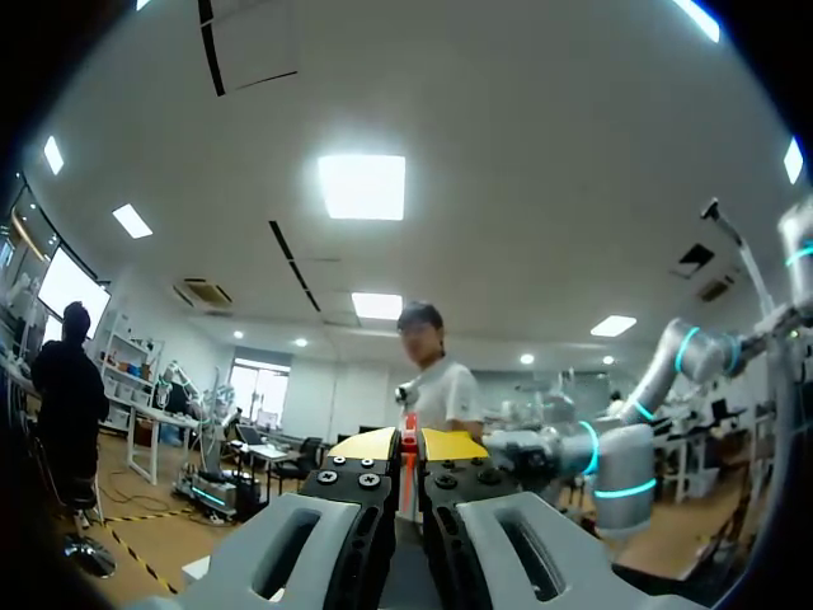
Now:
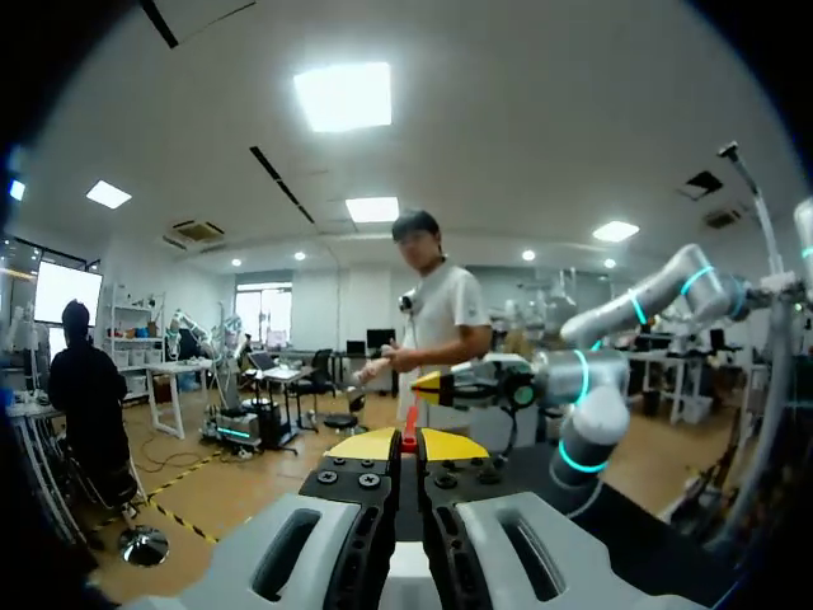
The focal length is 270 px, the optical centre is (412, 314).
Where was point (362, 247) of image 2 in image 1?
[363, 342]
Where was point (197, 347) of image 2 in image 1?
[186, 405]
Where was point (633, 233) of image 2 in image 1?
[630, 325]
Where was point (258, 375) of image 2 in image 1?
[243, 448]
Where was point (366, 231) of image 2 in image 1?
[368, 327]
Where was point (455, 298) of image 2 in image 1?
[449, 392]
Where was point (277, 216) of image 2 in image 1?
[284, 298]
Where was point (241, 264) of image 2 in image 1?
[243, 338]
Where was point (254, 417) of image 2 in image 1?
[232, 487]
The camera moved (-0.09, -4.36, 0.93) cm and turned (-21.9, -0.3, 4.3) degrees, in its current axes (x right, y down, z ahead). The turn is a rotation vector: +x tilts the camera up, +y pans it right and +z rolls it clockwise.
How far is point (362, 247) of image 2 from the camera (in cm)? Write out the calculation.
Match in image 1: (363, 342)
Lens distortion: small
With the camera's turn undone = (363, 342) rotated by (21.9, 0.3, -4.3) degrees = (361, 241)
Shift in y = 241 - 247 = -6 px, too small to triangulate
Depth by eye ~ 413.5 cm
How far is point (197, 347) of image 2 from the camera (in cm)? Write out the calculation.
Match in image 1: (186, 405)
Lens distortion: too large to triangulate
Depth by eye ~ 323.1 cm
